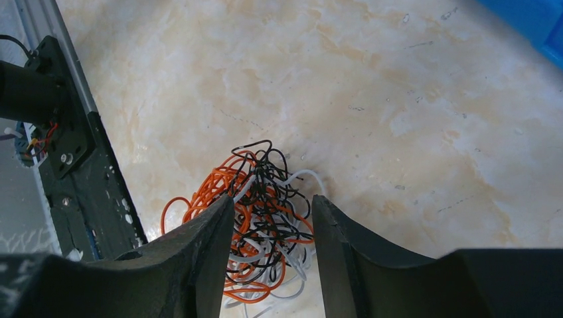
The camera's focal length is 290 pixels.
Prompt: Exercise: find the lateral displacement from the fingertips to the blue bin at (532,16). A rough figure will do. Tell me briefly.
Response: Roughly 120 millimetres to the right.

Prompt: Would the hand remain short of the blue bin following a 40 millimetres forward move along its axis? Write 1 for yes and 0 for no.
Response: 1

